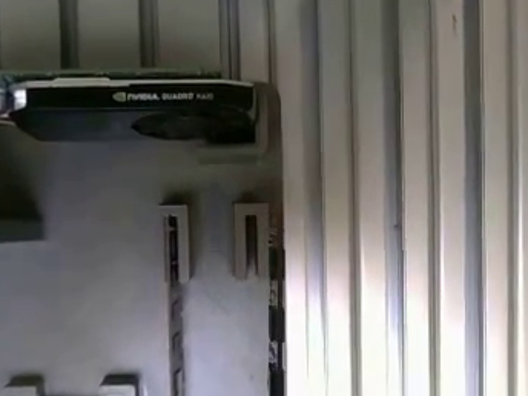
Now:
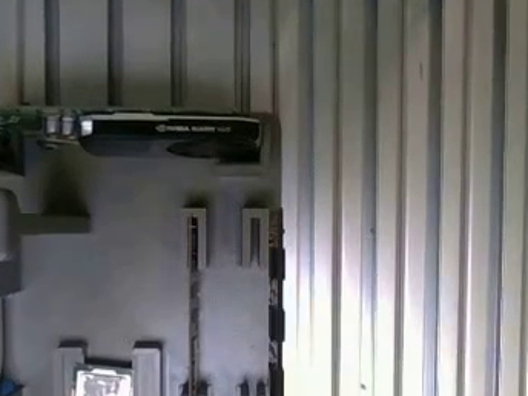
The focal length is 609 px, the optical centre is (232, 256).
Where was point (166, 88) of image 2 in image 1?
[134, 54]
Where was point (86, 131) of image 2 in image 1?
[20, 104]
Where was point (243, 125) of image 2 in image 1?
[230, 90]
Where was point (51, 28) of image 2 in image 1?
out of view
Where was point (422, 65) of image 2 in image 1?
[456, 16]
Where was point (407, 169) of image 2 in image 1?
[440, 148]
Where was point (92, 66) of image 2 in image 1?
[40, 29]
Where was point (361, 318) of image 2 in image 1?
[387, 337]
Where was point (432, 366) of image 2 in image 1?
[477, 394]
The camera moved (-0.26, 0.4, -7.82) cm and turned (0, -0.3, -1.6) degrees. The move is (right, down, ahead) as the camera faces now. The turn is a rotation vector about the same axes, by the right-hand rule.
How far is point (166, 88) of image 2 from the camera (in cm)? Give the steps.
Same point in image 1: (134, 54)
Lens distortion: small
Corrected for the turn = (134, 54) rotated by (0, 0.3, 1.6) degrees = (143, 52)
Shift in y = 52 − 88 = -36 px
Pixels from centre = 52 − 256 = -204 px
Depth = (focal length × move down − pixels from centre × move ahead) / shift = (609 × 0.4 − (-204) × (-7.82)) / (-36) = (243.6 − 1595.28) / (-36) = -1351.68 / (-36) = 37.5 cm
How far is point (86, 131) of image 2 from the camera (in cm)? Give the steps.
Same point in image 1: (20, 104)
Lens distortion: small
Corrected for the turn = (20, 104) rotated by (0, 0.3, 1.6) degrees = (28, 98)
Shift in x = 28 − 86 = -58 px
Pixels from centre = 28 − 232 = -204 px
Depth = (focal length × move right − pixels from centre × move ahead) / shift = (609 × (-0.26) − (-204) × (-7.82)) / (-58) = (-158.34 − 1595.28) / (-58) = -1753.62 / (-58) = 30.2 cm
